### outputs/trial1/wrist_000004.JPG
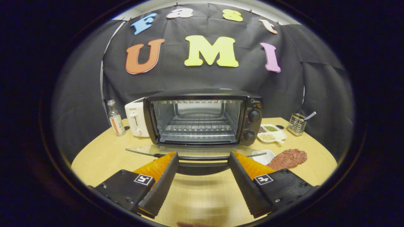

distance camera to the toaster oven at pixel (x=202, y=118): 0.484 metres.
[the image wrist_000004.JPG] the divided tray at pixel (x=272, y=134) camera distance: 0.378 metres.
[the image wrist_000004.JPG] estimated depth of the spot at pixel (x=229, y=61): 0.557 metres.
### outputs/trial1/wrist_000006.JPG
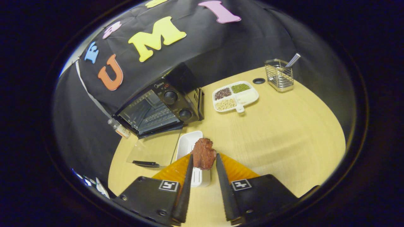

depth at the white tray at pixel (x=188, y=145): 0.261 metres.
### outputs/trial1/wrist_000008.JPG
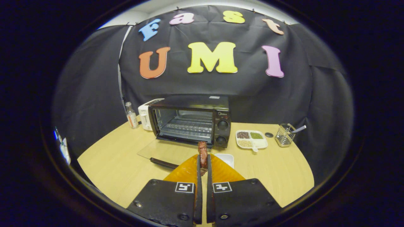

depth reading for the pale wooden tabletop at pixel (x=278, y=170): 0.249 metres.
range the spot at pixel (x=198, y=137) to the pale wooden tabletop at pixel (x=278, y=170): 0.392 metres.
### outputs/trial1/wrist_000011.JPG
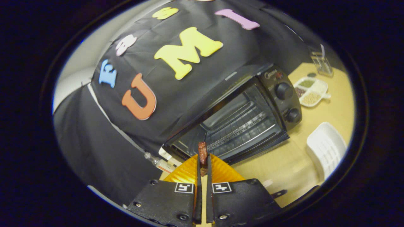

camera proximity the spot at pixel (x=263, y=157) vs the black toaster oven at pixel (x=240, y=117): The spot at pixel (x=263, y=157).
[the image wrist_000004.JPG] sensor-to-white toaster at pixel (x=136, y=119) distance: 0.332 metres.
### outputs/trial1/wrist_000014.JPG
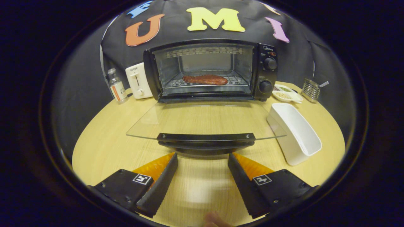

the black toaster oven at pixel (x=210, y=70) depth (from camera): 0.417 metres.
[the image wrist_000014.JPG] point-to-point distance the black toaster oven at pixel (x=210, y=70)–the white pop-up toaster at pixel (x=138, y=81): 0.311 metres.
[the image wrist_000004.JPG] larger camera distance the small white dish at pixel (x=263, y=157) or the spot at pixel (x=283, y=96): The spot at pixel (x=283, y=96).
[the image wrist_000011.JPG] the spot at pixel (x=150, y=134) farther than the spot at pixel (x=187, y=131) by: 0.456 metres.
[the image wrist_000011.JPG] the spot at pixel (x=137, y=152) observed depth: 0.616 metres.
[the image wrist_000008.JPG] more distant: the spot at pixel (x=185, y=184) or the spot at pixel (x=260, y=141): The spot at pixel (x=260, y=141).
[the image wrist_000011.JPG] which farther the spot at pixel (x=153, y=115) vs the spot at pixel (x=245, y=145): The spot at pixel (x=153, y=115).
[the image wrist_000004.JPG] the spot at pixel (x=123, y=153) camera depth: 0.255 metres.
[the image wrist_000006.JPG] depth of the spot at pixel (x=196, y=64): 0.529 metres.
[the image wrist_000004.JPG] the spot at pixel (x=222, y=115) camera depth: 0.493 metres.
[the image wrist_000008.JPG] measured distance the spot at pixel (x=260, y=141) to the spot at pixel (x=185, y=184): 0.473 metres.
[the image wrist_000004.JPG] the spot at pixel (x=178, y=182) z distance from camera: 0.186 metres.
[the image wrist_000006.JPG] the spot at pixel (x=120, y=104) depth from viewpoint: 0.654 metres.
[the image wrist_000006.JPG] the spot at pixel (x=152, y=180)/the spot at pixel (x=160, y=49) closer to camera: The spot at pixel (x=152, y=180).
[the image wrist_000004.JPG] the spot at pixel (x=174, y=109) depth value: 0.478 metres.
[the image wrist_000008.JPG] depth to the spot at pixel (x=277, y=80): 0.566 metres.
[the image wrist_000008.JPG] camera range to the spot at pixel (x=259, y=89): 0.630 metres.
